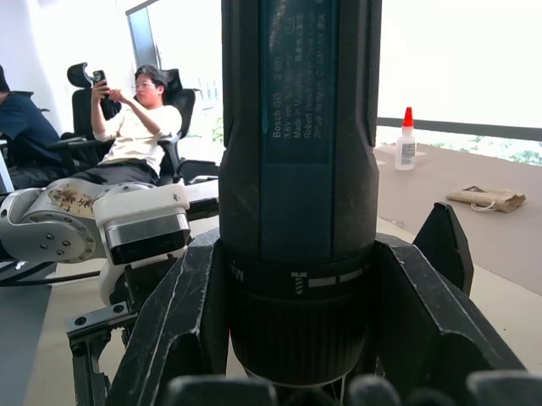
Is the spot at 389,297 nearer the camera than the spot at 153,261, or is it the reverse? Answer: the spot at 389,297
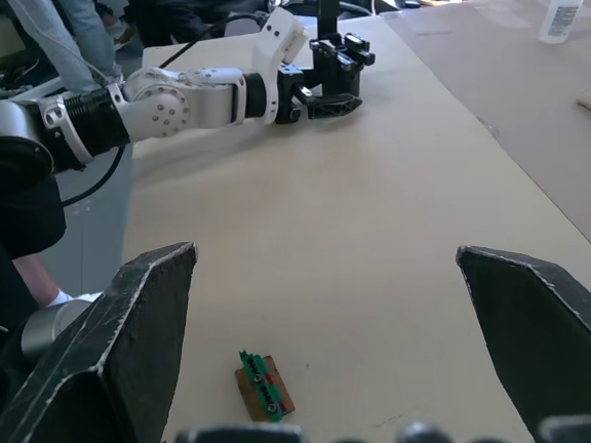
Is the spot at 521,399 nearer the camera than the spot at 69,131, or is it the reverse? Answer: the spot at 521,399
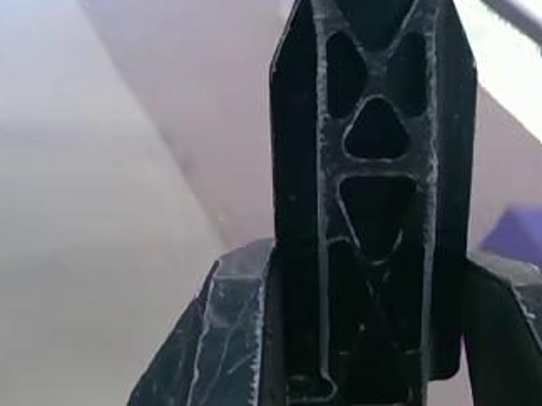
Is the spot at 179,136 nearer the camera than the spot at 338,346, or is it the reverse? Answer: the spot at 338,346
